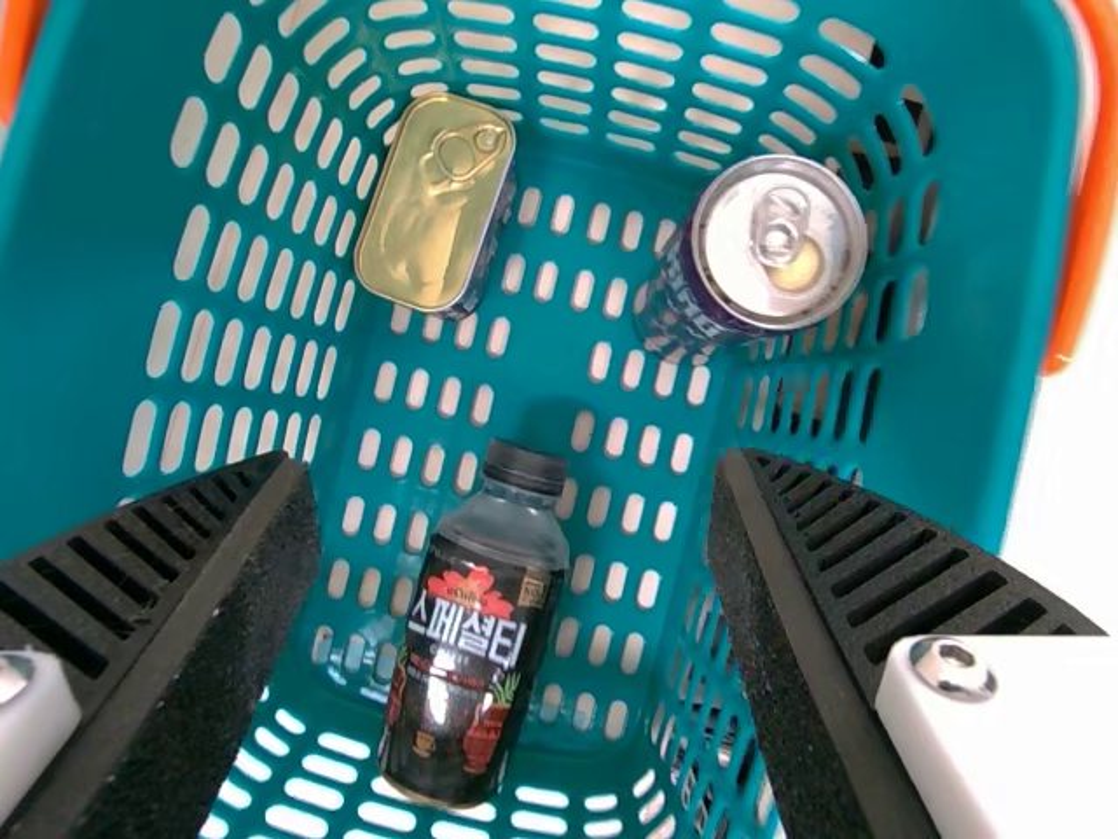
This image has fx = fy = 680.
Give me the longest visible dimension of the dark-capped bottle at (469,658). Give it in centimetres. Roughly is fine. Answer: I make the dark-capped bottle at (469,658) about 16 centimeters.
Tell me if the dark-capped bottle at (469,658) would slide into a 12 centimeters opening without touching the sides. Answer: Yes
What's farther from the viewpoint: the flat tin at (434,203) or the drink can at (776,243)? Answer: The flat tin is further away.
